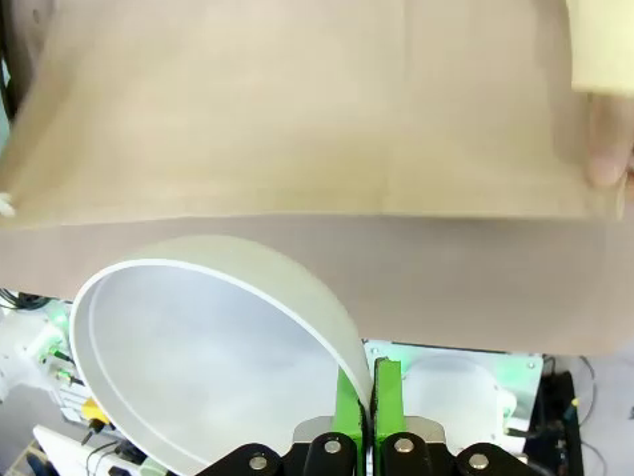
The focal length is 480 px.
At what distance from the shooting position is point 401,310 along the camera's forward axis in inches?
17.13

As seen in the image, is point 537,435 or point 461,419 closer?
point 461,419

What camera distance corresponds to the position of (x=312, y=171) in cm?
36.2

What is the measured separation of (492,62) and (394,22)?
73 mm

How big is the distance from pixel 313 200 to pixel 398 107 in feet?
0.308

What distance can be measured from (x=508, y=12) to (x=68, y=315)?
873 millimetres

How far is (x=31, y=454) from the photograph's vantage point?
283.8cm

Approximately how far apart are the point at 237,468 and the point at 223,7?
34.8 cm

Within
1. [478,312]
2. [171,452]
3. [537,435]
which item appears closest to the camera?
[171,452]

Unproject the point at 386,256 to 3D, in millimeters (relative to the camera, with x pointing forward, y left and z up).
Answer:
(416, -60, -16)

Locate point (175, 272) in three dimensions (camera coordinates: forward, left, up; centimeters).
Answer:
(15.6, 4.7, -1.1)

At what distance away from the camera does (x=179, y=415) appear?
17.7 centimetres

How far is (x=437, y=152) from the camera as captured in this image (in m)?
0.330

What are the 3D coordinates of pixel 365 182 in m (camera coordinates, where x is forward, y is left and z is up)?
(0.351, -0.035, 0.041)

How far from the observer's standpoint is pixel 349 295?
0.445 m

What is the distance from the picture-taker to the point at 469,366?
1.948 ft

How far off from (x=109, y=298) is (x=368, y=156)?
0.236m

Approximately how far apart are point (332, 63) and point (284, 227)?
15.6 cm

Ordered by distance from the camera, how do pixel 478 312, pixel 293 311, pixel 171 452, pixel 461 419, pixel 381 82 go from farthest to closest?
pixel 461 419 > pixel 478 312 > pixel 381 82 > pixel 171 452 > pixel 293 311

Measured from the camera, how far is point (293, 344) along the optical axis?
0.559 ft

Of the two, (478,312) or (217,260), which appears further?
(478,312)

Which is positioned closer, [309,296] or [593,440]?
[309,296]

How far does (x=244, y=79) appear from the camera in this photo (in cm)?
36.1
